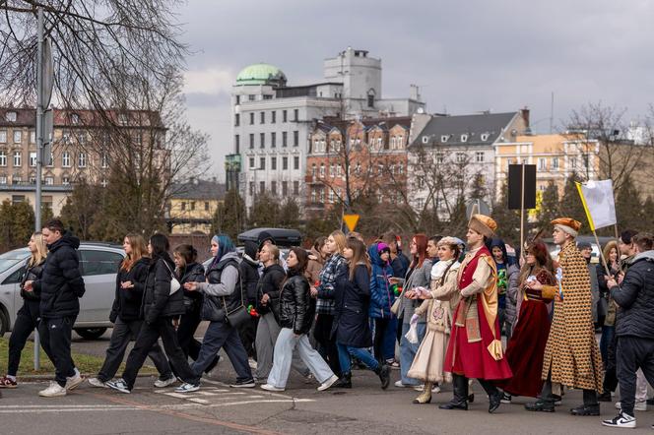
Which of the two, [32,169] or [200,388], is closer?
[200,388]

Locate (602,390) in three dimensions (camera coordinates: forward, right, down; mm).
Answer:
(12648, 2985, 1874)

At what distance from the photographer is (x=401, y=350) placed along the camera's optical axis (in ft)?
48.0

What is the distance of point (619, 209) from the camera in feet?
192

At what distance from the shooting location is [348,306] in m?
14.3

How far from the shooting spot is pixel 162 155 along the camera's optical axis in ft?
169

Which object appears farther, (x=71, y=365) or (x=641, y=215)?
(x=641, y=215)

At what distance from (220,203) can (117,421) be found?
63051mm

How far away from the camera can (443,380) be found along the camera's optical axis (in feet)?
42.5

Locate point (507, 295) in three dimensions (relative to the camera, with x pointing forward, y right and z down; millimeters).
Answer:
(15117, 2342, 1015)

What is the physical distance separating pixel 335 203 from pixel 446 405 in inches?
2381

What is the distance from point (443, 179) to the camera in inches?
2388

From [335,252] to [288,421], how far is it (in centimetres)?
349

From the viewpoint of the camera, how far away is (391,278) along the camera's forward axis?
15594 millimetres

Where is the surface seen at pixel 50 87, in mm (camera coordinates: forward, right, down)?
(15180, -3596, -1698)

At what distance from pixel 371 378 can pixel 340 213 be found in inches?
2250

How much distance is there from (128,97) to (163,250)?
809 cm

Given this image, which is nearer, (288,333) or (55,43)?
(288,333)

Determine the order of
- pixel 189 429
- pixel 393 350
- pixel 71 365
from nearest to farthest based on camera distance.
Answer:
pixel 189 429
pixel 71 365
pixel 393 350

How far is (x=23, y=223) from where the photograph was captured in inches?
3110

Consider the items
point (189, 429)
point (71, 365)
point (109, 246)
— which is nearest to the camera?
point (189, 429)

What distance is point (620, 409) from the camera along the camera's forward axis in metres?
11.9

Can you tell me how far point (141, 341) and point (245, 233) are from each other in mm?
20437
